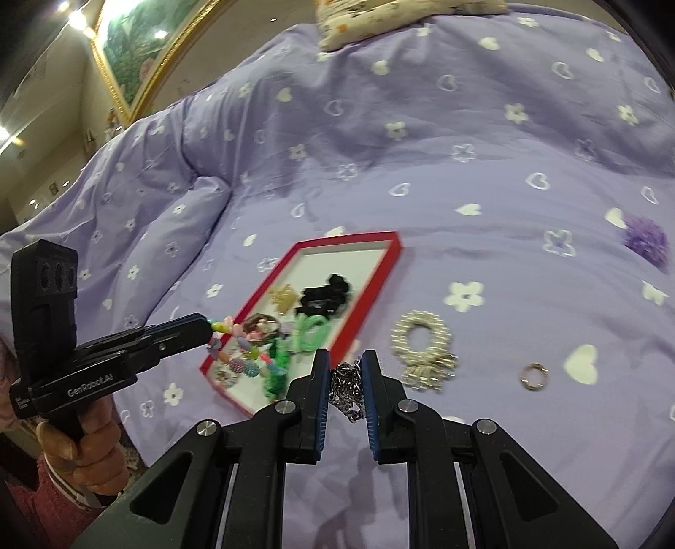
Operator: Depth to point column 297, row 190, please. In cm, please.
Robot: 57.5
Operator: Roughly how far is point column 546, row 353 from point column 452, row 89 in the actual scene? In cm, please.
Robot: 47.3
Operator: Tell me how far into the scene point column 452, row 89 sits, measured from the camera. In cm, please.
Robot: 35.1
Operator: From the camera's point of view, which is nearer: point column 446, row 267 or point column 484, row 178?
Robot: point column 446, row 267
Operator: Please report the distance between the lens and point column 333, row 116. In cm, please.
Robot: 46.3
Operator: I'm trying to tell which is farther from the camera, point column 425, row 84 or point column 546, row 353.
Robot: point column 425, row 84
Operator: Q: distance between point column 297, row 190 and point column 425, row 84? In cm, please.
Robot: 37.7
